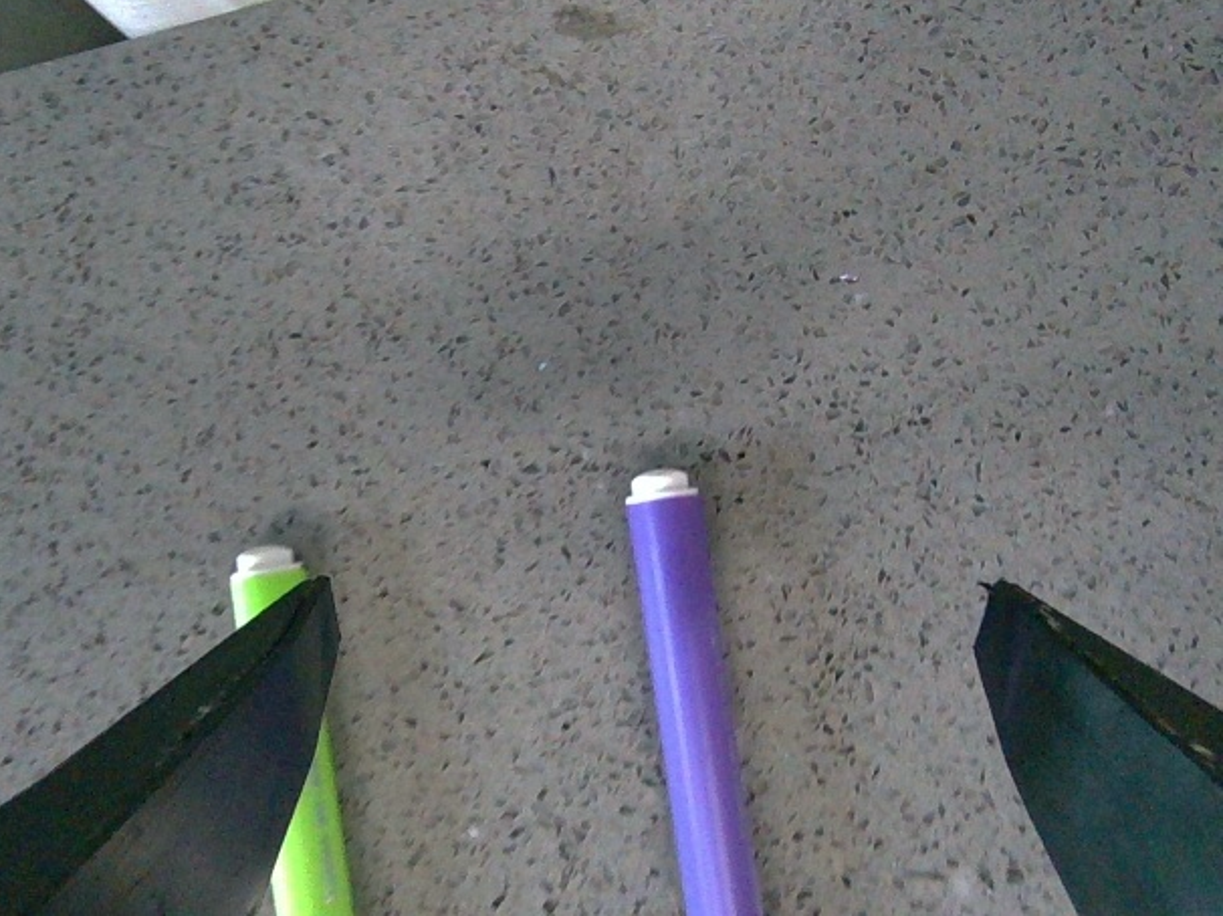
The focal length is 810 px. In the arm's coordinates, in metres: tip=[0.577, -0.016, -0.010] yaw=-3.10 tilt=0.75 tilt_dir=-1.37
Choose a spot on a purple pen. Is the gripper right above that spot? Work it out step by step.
Purple pen: at (689, 695)
Where the gripper would land: (662, 616)
Gap right in the image: about 0.004 m
Gap up in the image: about -0.015 m
Image right, in the arm's axes = (cos(yaw), sin(yaw)) = (cos(-3.10), sin(-3.10)) = (-0.999, -0.042)
Image up, in the arm's axes = (-sin(yaw), cos(yaw)) = (0.042, -0.999)
Move = gap right * image right + gap up * image up = 0.004 * (-0.999, -0.042) + (-0.015) * (0.042, -0.999) = (-0.005, 0.015) m
Target = tip + move = (0.577, -0.016) + (-0.005, 0.015) = (0.572, -0.001) m
Distance to move = sqrt((-0.005)^2 + 0.015^2) = 0.016 m
Lined up (within 0.02 m)? 0.016 < 0.02, so yes
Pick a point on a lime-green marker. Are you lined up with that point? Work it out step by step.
Lime-green marker: at (325, 856)
Where the gripper would land: (662, 616)
Gap right in the image: about -0.069 m
Gap up in the image: about -0.049 m
Image right, in the arm's axes = (cos(yaw), sin(yaw)) = (cos(-3.10), sin(-3.10)) = (-0.999, -0.042)
Image up, in the arm's axes = (-sin(yaw), cos(yaw)) = (0.042, -0.999)
Move = gap right * image right + gap up * image up = -0.069 * (-0.999, -0.042) + (-0.049) * (0.042, -0.999) = (0.067, 0.052) m
Target = tip + move = (0.577, -0.016) + (0.067, 0.052) = (0.644, 0.036) m
Distance to move = sqrt(0.067^2 + 0.052^2) = 0.085 m
Lined up (within 0.02 m)? 0.085 >= 0.02, so no
